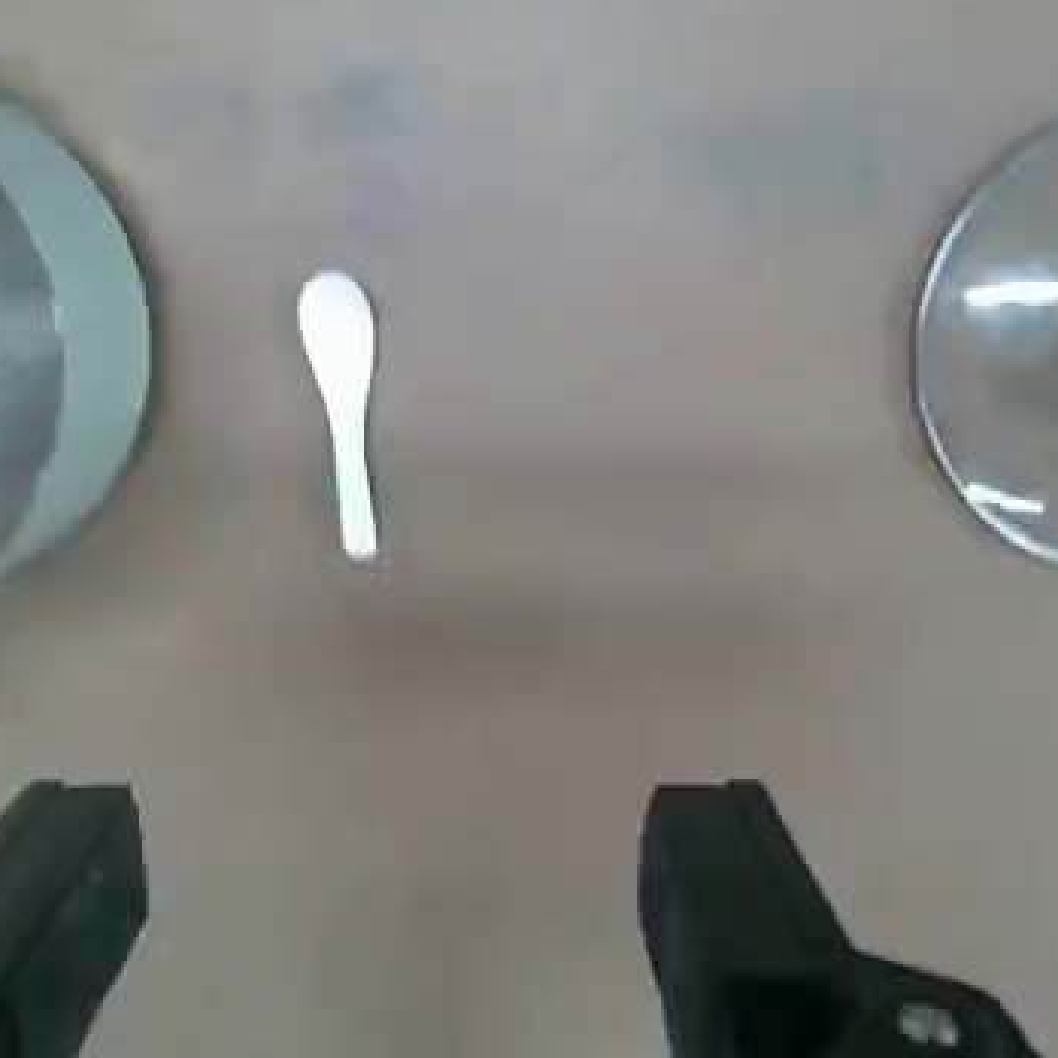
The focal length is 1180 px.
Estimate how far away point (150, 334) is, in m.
0.597
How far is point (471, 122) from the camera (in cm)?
57.6
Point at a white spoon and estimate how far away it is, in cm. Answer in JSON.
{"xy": [341, 404], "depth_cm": 59.5}
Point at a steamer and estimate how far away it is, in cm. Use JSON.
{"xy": [46, 356], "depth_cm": 44.7}
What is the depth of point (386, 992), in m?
0.658
